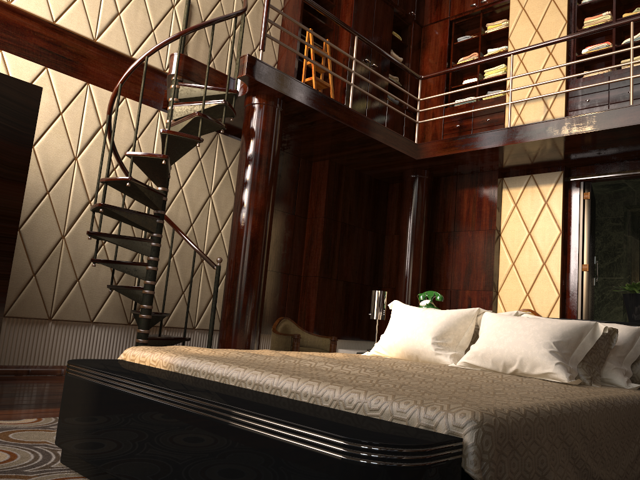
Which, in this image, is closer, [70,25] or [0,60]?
[0,60]

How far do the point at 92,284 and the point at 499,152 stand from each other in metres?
3.64

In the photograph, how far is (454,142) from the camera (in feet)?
17.1

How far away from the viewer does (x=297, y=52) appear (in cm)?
437

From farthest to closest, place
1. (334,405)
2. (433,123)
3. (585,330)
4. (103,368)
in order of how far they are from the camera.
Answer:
(433,123) > (585,330) > (103,368) > (334,405)

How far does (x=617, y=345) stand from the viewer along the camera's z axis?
7.80 ft

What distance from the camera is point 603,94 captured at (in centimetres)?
515

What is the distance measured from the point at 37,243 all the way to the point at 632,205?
6.01 m

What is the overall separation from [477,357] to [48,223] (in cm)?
309

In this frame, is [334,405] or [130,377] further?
[130,377]

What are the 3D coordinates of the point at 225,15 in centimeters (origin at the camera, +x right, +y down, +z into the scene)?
(-66, -157, 388)

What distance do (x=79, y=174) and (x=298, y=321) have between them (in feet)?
8.41

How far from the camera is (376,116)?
6.04 meters

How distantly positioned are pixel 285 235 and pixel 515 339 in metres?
3.54

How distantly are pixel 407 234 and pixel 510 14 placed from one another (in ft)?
8.51

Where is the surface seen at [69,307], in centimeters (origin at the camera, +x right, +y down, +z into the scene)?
(-181, 48, 399)

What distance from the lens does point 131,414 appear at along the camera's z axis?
1496mm

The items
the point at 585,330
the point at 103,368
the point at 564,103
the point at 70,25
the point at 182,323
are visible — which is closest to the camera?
the point at 103,368

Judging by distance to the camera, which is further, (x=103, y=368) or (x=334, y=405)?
(x=103, y=368)

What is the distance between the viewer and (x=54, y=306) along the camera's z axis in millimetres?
3918

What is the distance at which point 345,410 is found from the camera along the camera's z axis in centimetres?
131

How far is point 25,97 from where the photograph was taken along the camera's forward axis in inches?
106

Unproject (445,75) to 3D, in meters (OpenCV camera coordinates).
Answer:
(1.45, -1.90, 6.38)
